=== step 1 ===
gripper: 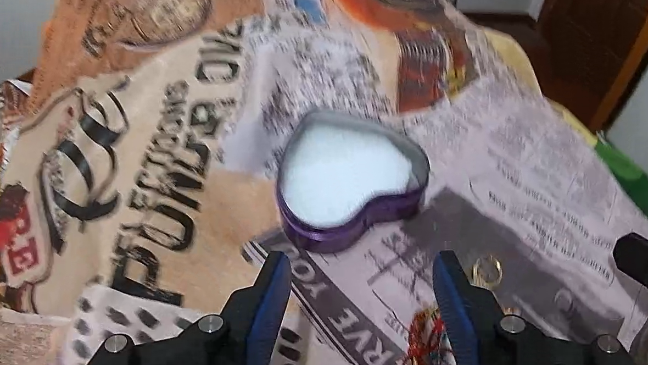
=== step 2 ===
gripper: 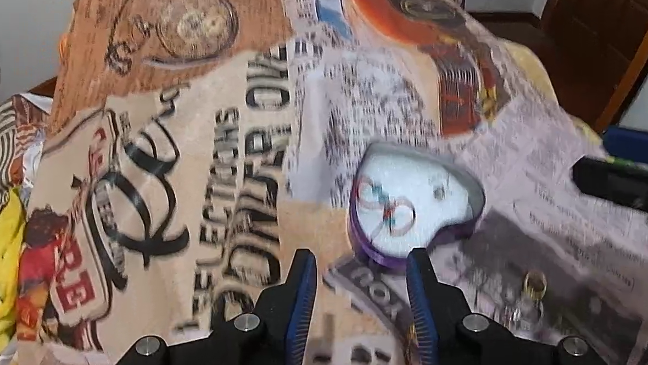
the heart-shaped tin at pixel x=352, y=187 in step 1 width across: 9.7 cm
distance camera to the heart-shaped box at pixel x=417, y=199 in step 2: 23.9 cm
